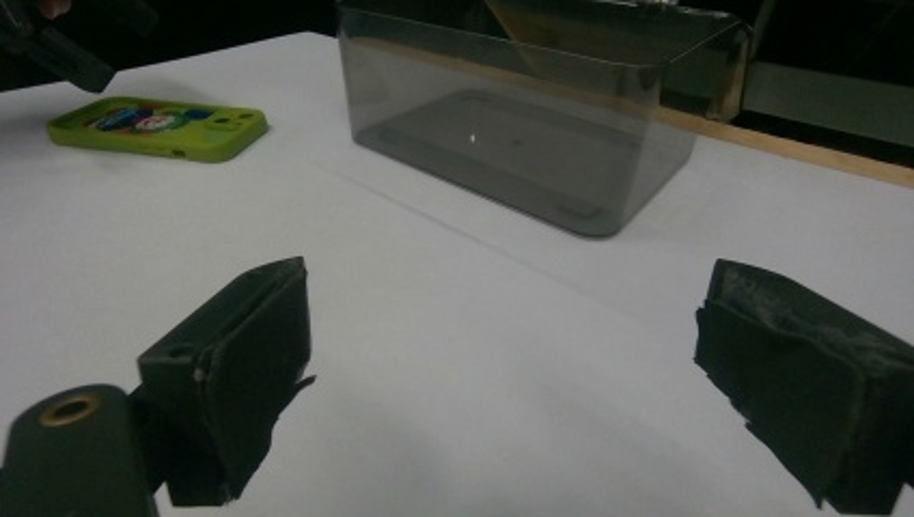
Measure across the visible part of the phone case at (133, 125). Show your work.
True size ≈ 16.2 cm
Endpoints: (55, 118), (257, 137)
Size in pixels = √((257 - 55)² + (137 - 118)²) = 203 px
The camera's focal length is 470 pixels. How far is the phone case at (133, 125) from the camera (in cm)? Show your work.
Depth = focal length · true size / size in pixels = 470 · 16.2 / 203 = 37.5 cm
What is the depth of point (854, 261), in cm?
26.1
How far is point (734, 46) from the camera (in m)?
0.317
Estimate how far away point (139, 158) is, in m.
0.345
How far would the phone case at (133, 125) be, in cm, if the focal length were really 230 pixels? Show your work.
Depth = focal length · true size / size in pixels = 230 · 16.2 / 203 = 18.4 cm
